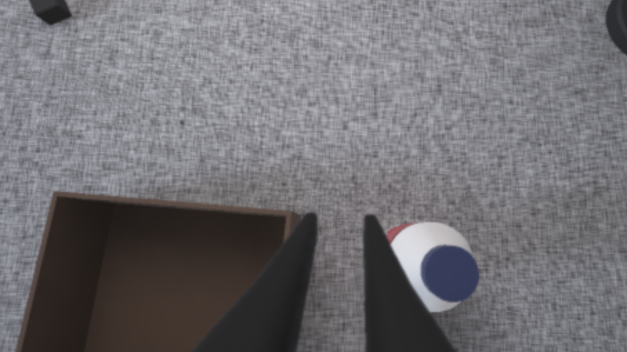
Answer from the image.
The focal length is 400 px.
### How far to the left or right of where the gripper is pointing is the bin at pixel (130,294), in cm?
left by 19.0 centimeters

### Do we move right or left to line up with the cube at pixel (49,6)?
left

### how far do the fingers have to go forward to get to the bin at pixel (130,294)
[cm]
15.1 centimeters

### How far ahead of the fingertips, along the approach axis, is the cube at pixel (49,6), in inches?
10.0 inches

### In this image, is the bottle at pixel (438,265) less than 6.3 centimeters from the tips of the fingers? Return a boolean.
false

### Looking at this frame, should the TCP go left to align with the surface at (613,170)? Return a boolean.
false

